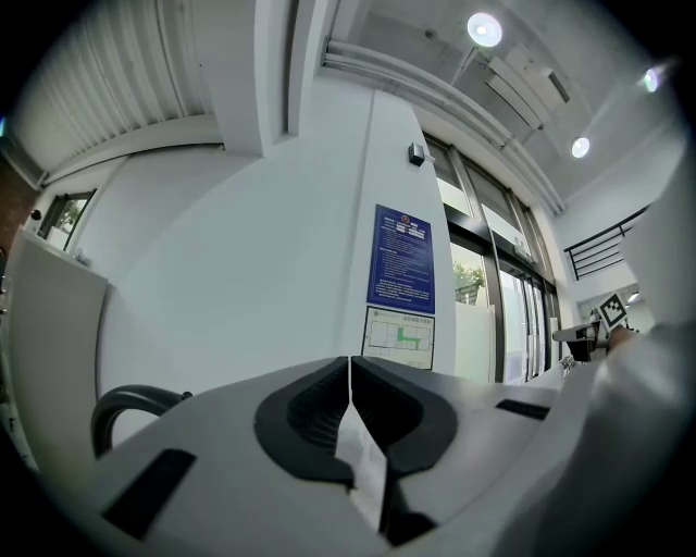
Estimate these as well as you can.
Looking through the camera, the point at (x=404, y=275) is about 62.6 centimetres away.
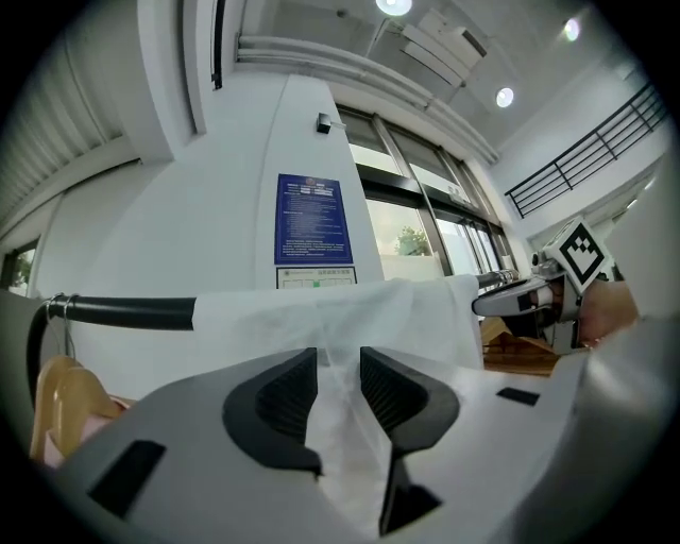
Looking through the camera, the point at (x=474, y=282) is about 19.7 centimetres away.
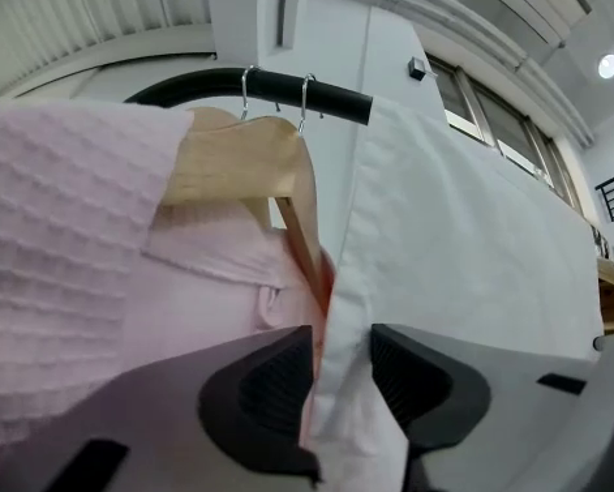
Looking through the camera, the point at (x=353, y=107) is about 13.2 centimetres away.
